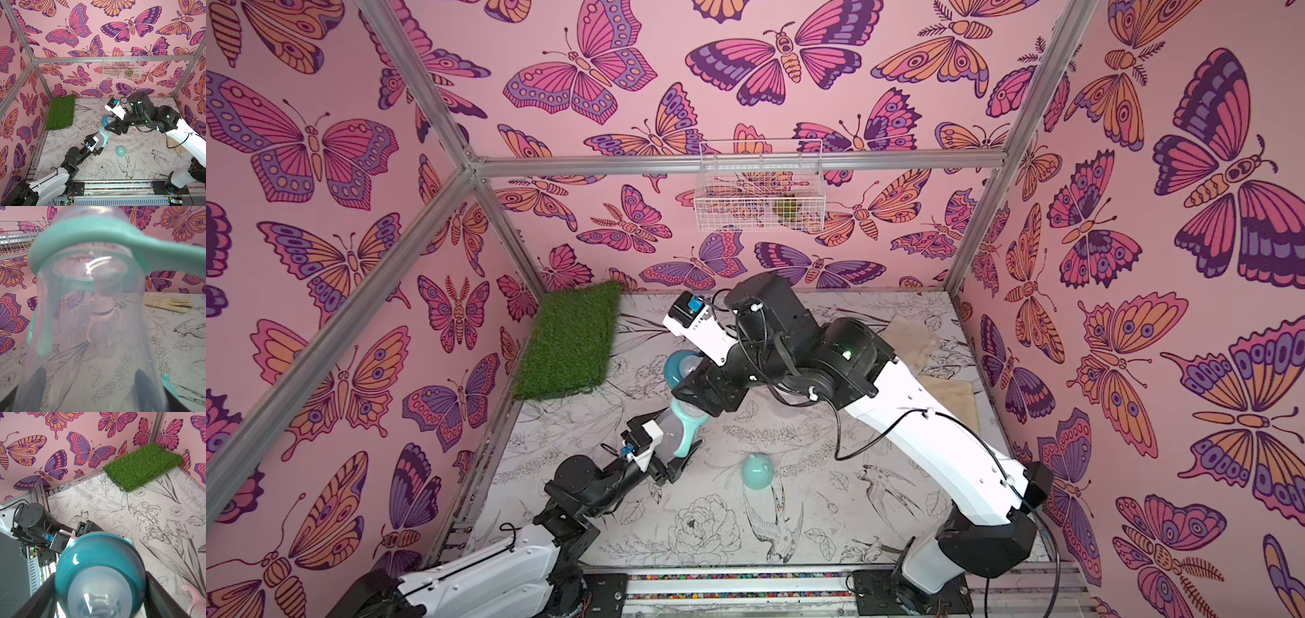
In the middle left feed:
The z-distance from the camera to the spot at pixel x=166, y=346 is 36 cm.
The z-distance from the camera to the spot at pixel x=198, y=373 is 28 cm.
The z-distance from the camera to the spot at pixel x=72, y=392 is 16 cm.
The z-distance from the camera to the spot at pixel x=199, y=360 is 31 cm.
